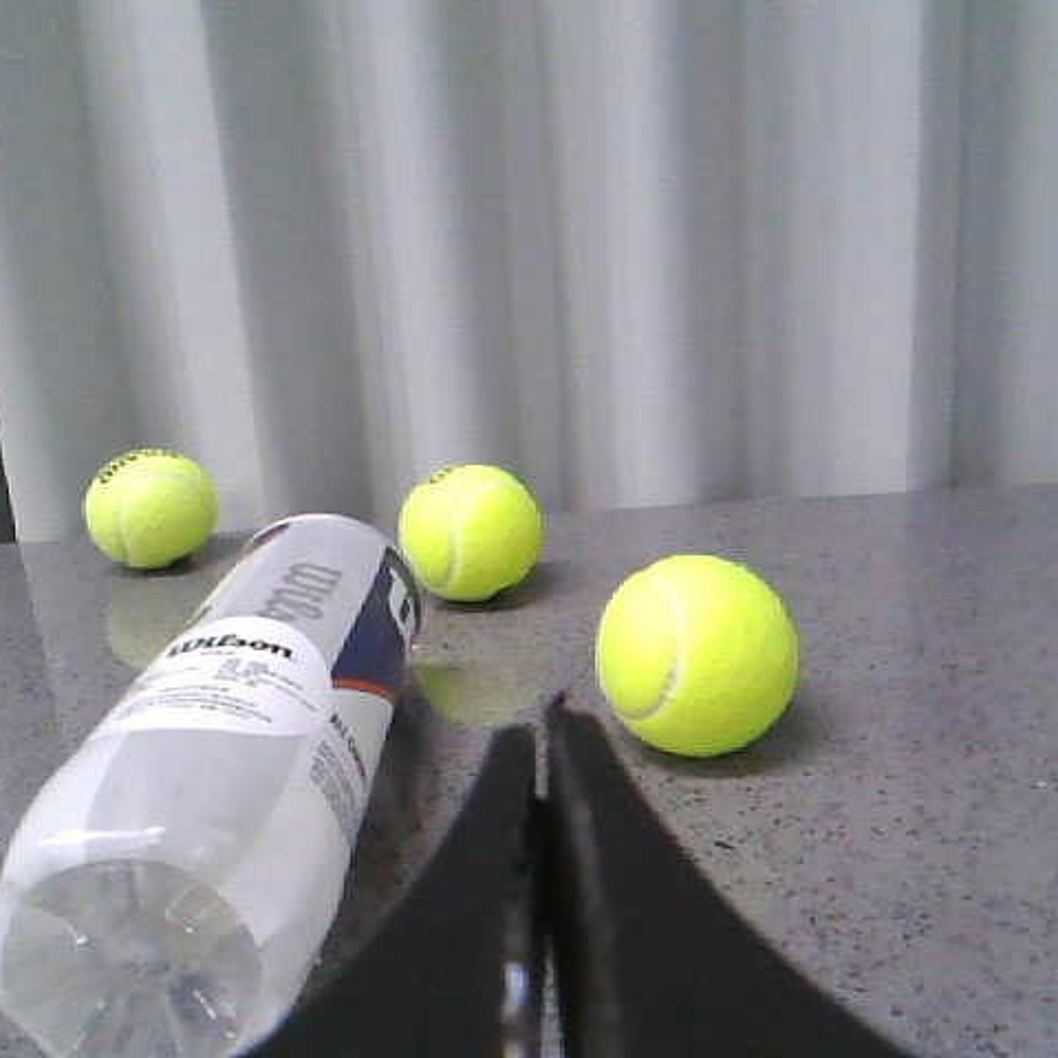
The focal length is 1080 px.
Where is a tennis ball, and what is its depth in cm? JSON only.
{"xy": [699, 644], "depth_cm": 34.1}
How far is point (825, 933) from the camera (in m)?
0.278
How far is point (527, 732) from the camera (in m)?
0.108
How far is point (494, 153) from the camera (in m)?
0.636
